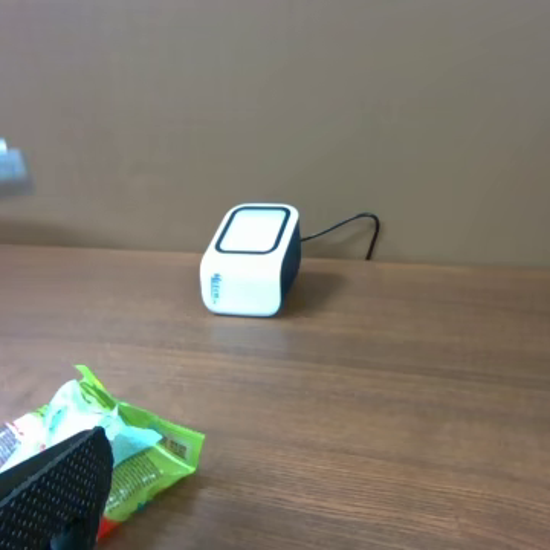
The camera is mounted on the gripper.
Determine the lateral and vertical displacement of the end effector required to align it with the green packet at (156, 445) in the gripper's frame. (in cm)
Left by 11.7 cm and down by 14.6 cm.

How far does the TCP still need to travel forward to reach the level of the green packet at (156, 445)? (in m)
0.154 m.

